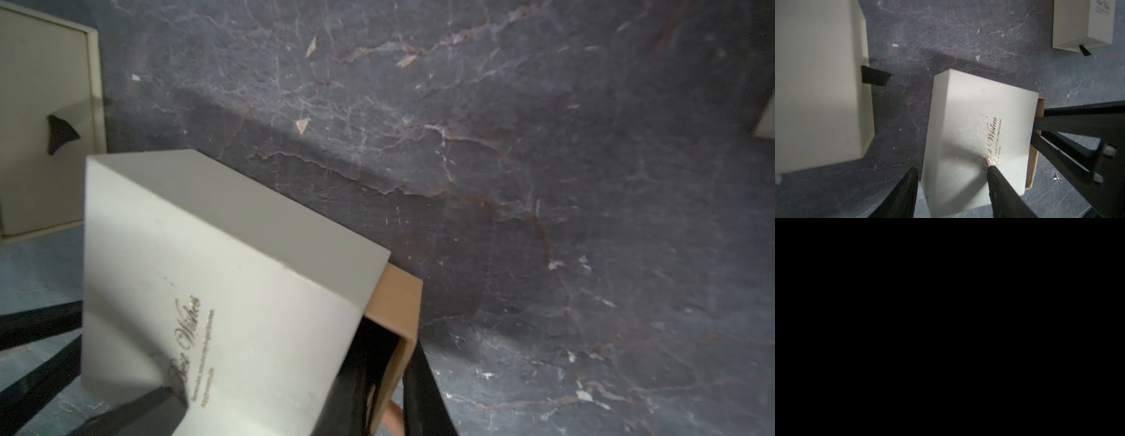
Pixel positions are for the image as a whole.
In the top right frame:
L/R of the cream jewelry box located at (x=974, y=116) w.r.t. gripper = right
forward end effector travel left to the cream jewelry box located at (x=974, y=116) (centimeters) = 1.3
